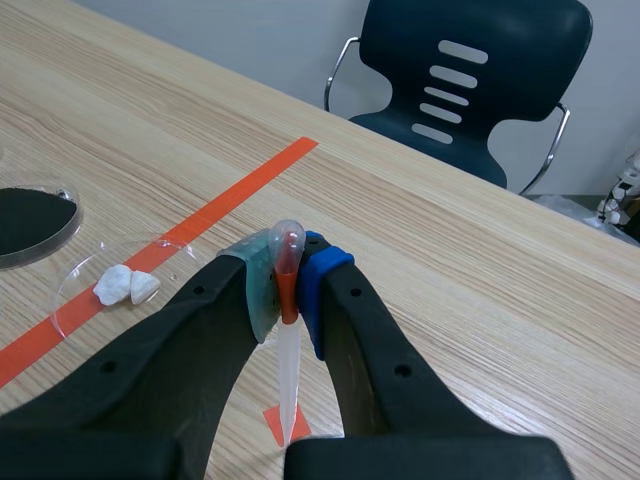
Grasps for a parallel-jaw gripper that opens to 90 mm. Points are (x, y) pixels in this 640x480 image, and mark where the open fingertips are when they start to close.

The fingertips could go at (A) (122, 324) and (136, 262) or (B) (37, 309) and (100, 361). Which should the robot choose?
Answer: A

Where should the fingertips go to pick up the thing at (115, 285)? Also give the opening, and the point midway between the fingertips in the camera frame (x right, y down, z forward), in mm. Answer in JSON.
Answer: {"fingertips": [[95, 269], [156, 314]], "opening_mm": 56, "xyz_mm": [-127, 34, 245]}

